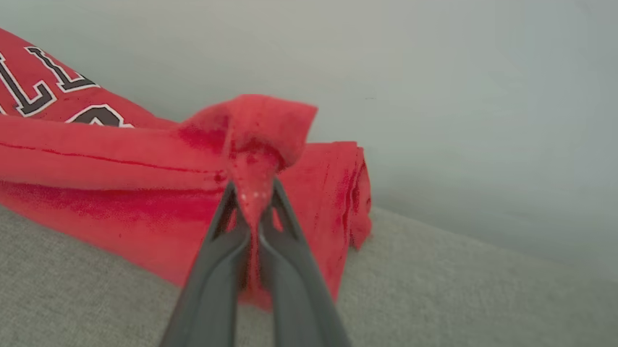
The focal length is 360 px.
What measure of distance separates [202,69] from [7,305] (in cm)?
26.6

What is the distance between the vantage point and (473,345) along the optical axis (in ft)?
0.66

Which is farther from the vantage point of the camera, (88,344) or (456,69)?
(456,69)

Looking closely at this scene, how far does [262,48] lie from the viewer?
32.2 centimetres

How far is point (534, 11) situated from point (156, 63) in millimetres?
328

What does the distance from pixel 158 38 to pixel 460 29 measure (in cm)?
26.9

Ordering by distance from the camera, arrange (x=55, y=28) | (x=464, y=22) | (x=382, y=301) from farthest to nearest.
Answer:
(x=55, y=28), (x=464, y=22), (x=382, y=301)

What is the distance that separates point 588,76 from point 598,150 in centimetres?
7.8

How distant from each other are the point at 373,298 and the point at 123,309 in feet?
0.44

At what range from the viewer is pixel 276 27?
30.4 cm

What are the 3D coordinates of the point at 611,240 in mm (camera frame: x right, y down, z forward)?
(309, 69, 408)

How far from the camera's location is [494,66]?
0.30m

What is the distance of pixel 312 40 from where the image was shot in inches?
12.13

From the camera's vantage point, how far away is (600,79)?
11.49 inches

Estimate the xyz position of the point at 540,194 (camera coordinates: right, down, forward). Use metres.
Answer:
(0.224, 0.020, 0.383)

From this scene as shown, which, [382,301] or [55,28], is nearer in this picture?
[382,301]

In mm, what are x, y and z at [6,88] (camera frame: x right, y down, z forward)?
(-182, -52, 184)

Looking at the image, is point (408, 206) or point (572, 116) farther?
point (408, 206)

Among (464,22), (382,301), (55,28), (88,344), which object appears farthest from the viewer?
(55,28)

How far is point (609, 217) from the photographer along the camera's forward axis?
387mm

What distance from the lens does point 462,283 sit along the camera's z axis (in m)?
0.23

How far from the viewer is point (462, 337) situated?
0.20 metres

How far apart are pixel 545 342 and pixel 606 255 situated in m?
0.29
